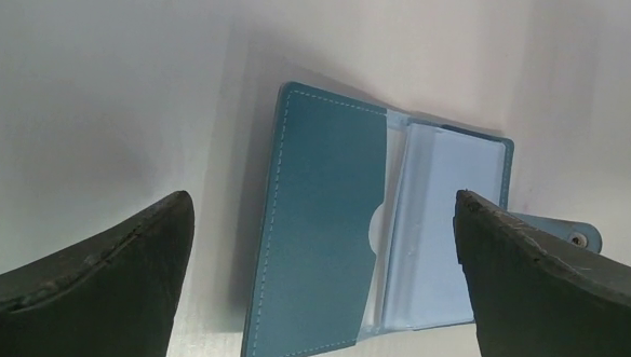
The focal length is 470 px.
Estimate how far the spot at pixel (x=386, y=242) lies from the spot at pixel (x=579, y=92) in the physical scene. (in cm) Answer in JSON.
=> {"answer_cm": 19.3}
Depth of the spot at pixel (x=203, y=190) from the viewer? (in cm) Answer in JSON.
=> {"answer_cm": 16.9}
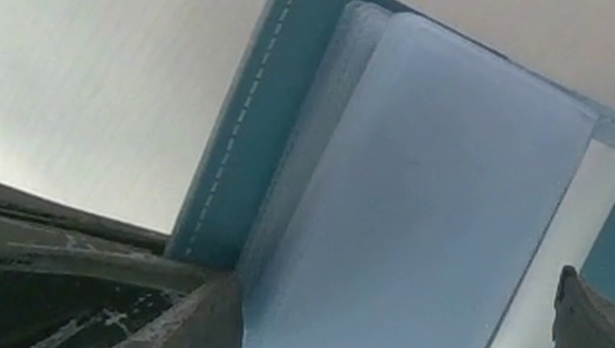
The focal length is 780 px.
Estimate how far the spot at pixel (x=483, y=135) lies from the spot at pixel (x=312, y=237) in the physical scene. (in cm) Answer in JSON.
=> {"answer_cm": 3.8}
Depth of the spot at pixel (x=312, y=237) from the viewer? (in cm) Answer in JSON.
=> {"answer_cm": 14.2}
